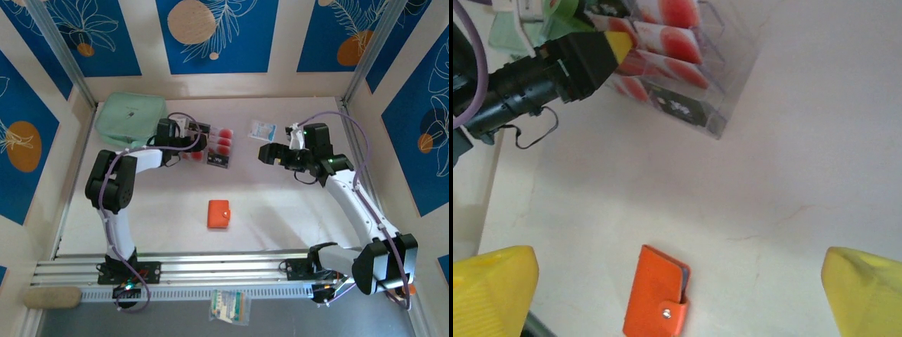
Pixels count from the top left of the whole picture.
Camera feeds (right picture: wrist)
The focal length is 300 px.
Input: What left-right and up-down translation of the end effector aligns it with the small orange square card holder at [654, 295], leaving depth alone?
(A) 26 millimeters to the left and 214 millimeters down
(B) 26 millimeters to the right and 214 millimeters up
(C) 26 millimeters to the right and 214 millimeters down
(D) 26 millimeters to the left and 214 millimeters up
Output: (A)
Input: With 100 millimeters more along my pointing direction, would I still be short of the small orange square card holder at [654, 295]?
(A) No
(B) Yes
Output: (B)
